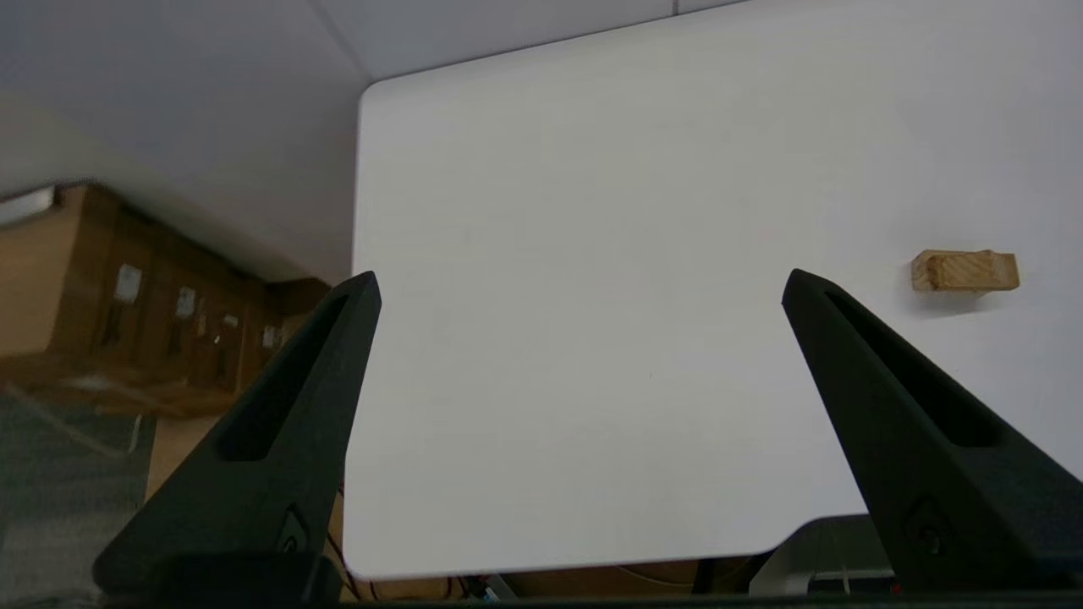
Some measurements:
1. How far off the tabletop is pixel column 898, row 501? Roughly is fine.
0.43 metres
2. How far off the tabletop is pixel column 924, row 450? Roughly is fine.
0.44 metres
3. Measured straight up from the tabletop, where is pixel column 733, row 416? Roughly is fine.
0.00 metres
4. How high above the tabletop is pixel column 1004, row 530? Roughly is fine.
0.45 metres
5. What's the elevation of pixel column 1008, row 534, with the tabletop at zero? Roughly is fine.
0.45 metres
